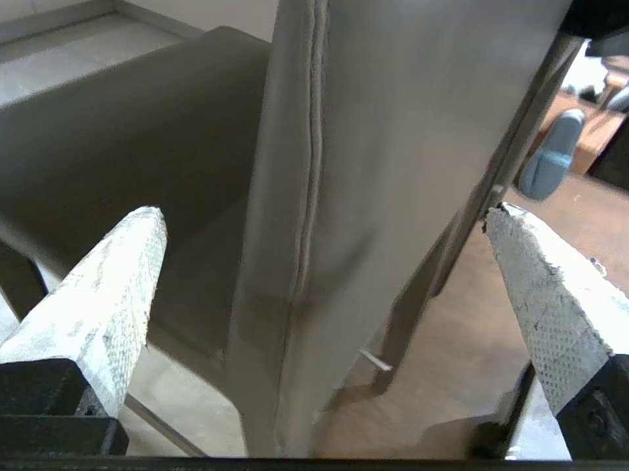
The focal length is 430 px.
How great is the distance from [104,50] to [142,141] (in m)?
1.64

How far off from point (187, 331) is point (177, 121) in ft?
0.78

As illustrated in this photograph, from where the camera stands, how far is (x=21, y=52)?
1599 mm

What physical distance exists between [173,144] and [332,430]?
0.62m

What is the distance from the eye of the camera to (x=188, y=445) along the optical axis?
28.56 inches

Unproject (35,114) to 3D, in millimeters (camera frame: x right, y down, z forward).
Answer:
(-272, -118, 398)

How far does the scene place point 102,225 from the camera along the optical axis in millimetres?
321

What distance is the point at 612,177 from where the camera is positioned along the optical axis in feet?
4.68

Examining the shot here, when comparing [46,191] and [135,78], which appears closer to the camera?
[46,191]

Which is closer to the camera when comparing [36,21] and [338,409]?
[338,409]

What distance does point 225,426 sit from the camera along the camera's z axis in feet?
2.50

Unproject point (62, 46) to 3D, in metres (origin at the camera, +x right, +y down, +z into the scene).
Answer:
(-1.024, -0.769, 1.672)

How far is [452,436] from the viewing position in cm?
82.0

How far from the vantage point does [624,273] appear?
1.22 metres

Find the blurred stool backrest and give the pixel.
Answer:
(327,216)

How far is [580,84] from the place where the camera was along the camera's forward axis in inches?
57.00

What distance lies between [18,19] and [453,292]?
1.93 m

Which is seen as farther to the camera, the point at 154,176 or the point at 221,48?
the point at 221,48
